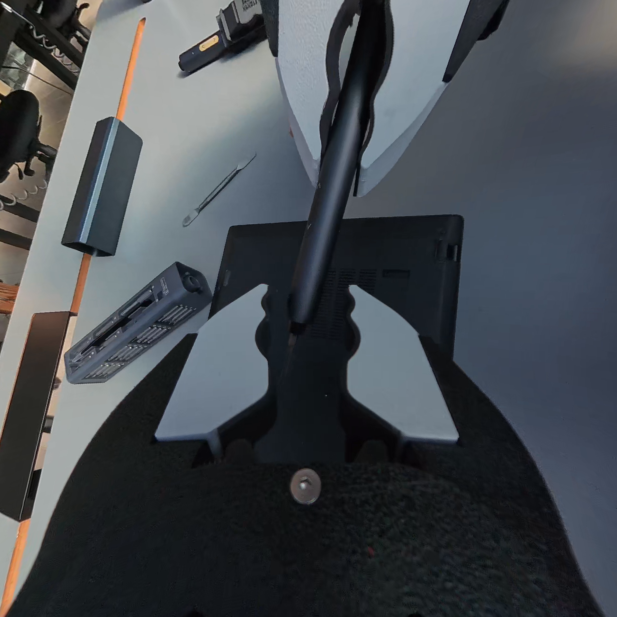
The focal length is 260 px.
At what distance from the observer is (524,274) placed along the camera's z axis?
0.17 m

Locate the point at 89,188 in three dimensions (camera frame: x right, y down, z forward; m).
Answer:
(-0.274, -0.150, 0.324)

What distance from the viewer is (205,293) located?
0.869ft

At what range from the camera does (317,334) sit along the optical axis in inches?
8.04

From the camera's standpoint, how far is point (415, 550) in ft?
0.14

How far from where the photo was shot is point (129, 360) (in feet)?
0.93

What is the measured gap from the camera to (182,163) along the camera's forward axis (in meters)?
0.34

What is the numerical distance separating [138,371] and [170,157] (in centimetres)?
28.0

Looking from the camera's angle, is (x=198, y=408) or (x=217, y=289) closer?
(x=198, y=408)

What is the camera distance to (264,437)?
0.20 meters

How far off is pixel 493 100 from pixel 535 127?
0.04 meters

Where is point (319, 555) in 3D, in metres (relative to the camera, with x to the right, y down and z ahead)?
(0.002, 0.039, 0.041)

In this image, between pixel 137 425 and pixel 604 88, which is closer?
pixel 137 425

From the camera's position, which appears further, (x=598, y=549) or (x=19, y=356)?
(x=19, y=356)

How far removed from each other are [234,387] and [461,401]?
0.06m

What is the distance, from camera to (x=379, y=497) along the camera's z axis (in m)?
0.05

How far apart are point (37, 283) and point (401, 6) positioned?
1.848 feet

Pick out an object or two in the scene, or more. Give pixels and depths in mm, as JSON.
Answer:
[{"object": "dark rectangular sleeve", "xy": [102, 187], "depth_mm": 330}, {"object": "flat black panel", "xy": [30, 410], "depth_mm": 344}, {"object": "grey bit case", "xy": [133, 328], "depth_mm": 248}, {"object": "slim metal spudger", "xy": [219, 190], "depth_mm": 297}, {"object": "pale tabletop", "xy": [187, 110], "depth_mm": 357}, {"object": "upturned black laptop", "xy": [400, 254], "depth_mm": 193}]
